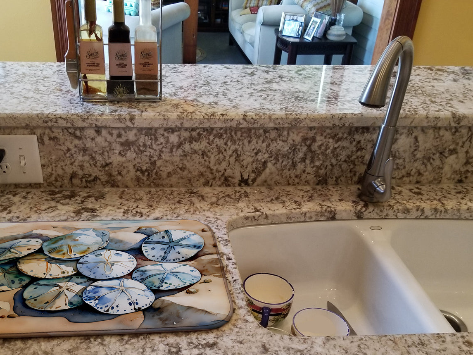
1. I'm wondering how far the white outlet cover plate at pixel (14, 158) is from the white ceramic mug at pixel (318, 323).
64.5 cm.
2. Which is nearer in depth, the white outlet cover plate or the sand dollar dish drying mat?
The sand dollar dish drying mat.
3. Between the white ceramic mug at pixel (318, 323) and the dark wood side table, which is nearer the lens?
The white ceramic mug.
